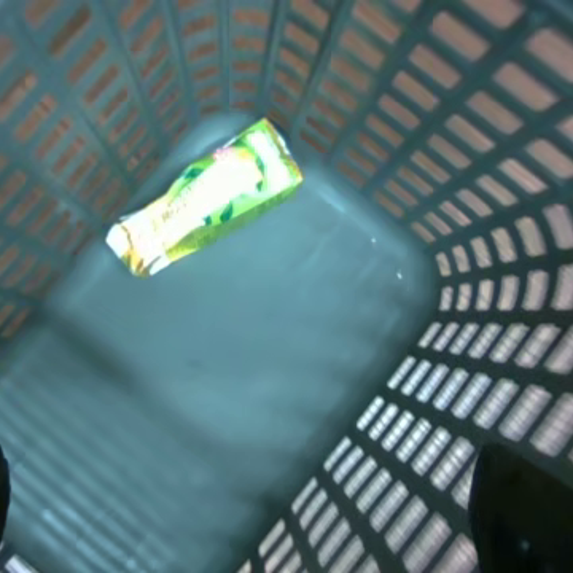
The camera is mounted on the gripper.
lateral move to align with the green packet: Right 0.4 centimeters
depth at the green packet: 35.6 centimeters
